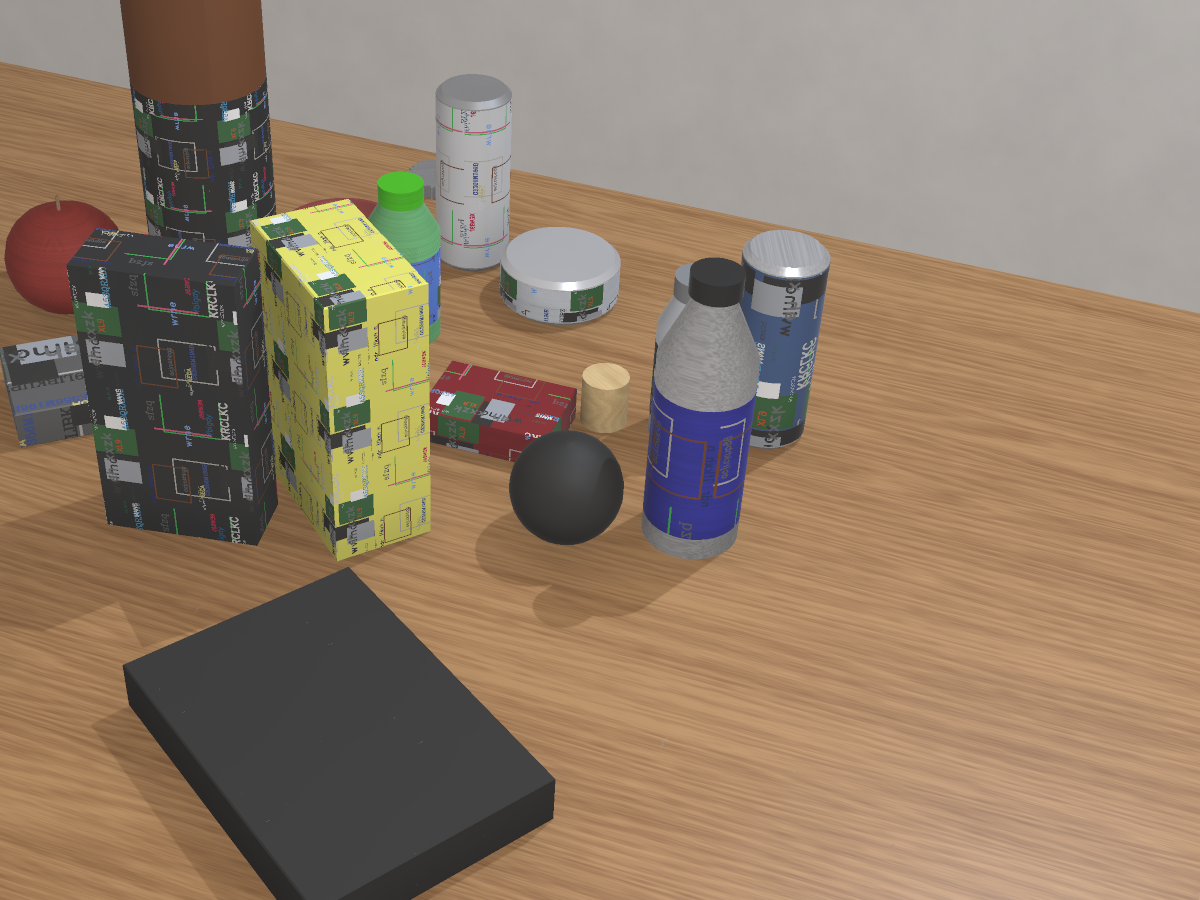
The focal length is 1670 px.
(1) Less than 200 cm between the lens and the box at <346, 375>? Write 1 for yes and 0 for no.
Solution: 1
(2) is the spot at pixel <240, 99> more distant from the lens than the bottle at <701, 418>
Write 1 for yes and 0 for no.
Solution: 1
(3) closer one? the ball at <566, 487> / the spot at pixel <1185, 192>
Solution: ball at <566, 487>
